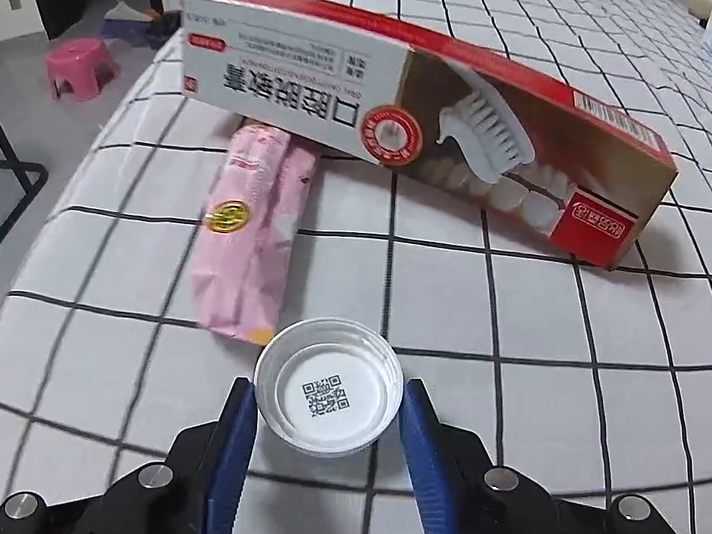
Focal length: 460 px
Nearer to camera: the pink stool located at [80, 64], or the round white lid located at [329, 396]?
the round white lid
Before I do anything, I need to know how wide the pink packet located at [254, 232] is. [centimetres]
around 3.3 cm
